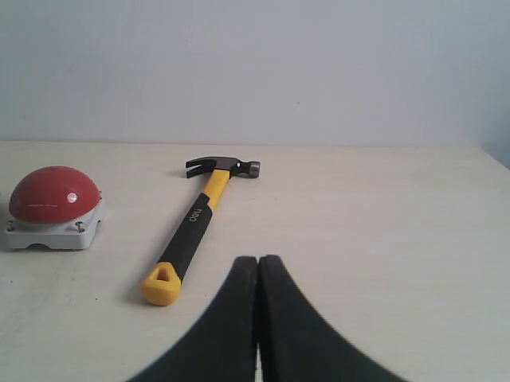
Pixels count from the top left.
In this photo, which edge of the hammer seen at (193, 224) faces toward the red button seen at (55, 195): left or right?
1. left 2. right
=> 1
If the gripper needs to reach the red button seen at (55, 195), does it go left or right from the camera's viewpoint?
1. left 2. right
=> 1
